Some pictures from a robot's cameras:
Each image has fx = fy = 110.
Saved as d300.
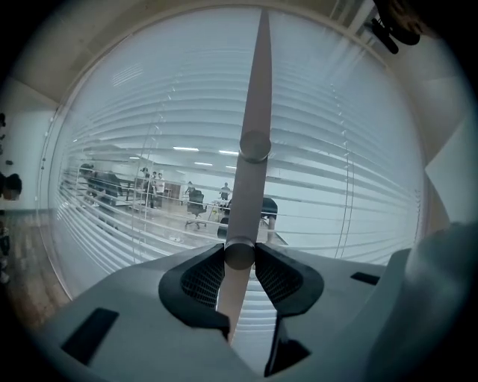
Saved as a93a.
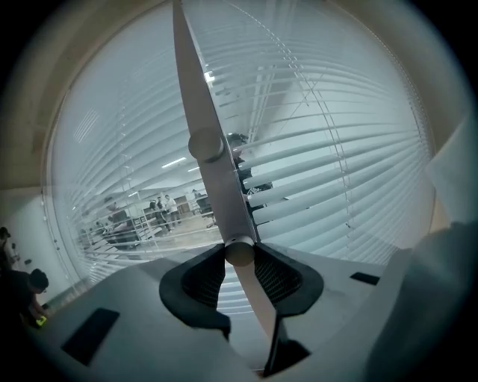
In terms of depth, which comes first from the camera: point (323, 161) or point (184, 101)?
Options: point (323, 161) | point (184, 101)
point (184, 101)
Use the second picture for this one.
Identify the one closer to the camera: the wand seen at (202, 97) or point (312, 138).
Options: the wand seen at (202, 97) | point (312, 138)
the wand seen at (202, 97)
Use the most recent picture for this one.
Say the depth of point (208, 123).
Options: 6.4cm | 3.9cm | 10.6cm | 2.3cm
10.6cm
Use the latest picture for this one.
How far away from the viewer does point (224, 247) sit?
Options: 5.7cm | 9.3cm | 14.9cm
9.3cm
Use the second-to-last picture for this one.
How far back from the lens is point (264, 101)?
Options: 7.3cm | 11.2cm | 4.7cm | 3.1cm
11.2cm
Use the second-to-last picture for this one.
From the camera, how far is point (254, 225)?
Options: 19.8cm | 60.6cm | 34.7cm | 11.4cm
11.4cm
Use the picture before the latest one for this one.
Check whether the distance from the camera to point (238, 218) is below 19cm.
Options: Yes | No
Yes
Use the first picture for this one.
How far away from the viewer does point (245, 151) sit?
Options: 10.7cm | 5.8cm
10.7cm
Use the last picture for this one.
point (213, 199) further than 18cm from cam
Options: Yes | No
No
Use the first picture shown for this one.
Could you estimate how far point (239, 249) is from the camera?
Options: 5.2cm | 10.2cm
10.2cm
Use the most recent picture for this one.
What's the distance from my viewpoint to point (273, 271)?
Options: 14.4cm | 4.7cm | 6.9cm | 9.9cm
6.9cm
